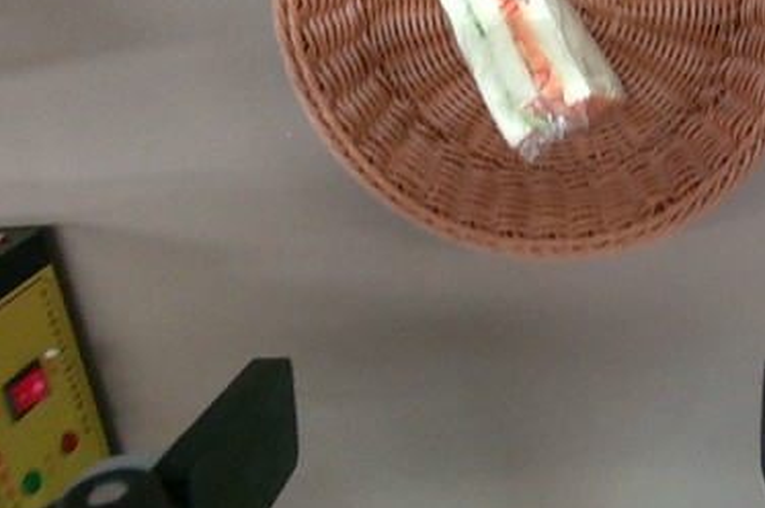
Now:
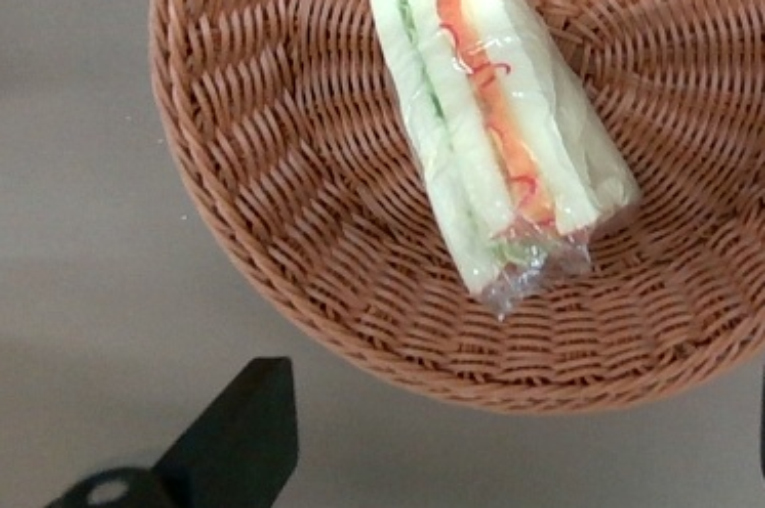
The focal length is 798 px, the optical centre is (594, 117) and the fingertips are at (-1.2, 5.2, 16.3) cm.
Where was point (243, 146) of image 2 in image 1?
[337, 72]
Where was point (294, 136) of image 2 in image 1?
[371, 65]
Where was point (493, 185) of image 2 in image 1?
[521, 74]
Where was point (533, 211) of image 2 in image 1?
[549, 90]
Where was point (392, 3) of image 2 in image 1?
out of view
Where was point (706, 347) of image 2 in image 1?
[678, 202]
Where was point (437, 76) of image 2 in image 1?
[479, 9]
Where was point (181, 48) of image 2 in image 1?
[296, 1]
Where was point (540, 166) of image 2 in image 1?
[552, 60]
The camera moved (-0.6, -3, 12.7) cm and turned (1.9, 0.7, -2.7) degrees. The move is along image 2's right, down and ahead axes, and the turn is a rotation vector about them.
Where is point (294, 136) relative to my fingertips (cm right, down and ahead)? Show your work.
Same point in image 1: (371, 65)
Lens distortion: small
Without the rotation = (371, 65) rotated by (-1.9, -0.7, 2.7) degrees = (363, 81)
Disparity in x = 363 - 294 = 69 px
Pixels from centre = 363 - 594 = -231 px
Depth = (focal length × move right - pixels from centre × move ahead) / disparity = (798 × (-0.6) - (-231) × 12.7) / 69 = (-478.8 - (-2933.7)) / 69 = 2454.9 / 69 = 35.6 cm
Right of the camera = (x - centre x) × depth / focal length = (294 - 594) × 35.6 / 798 = -13.4 cm
Down from the camera = (y - centre y) × depth / focal length = (136 - 117) × 35.6 / 798 = 0.8 cm
From the fingertips = (right, down, depth) - fingertips = (-13.4, 0.8, 35.6) - (-1.2, 5.2, 16.3) = (-12.2, -4.4, 19.3) cm
Would closing now pinch that exact spot? no
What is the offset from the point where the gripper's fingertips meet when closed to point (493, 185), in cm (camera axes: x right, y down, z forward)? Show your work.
Same point in image 1: (521, 74)
Lens distortion: small
Without the rotation = (521, 74) rotated by (-1.9, -0.7, 2.7) degrees = (513, 97)
Disparity in y = 97 - 185 = -88 px
Pixels from centre = 97 - 117 = -20 px
Depth = (focal length × move down - pixels from centre × move ahead) / disparity = (798 × (-3) - (-20) × 12.7) / (-88) = (-2394 - (-254)) / (-88) = -2140 / (-88) = 24.3 cm
Right of the camera = (x - centre x) × depth / focal length = (493 - 594) × 24.3 / 798 = -3.1 cm
Down from the camera = (y - centre y) × depth / focal length = (185 - 117) × 24.3 / 798 = 2.1 cm
From the fingertips = (right, down, depth) - fingertips = (-3.1, 2.1, 24.3) - (-1.2, 5.2, 16.3) = (-1.9, -3.1, 8.0) cm
Would closing now pinch that exact spot? no
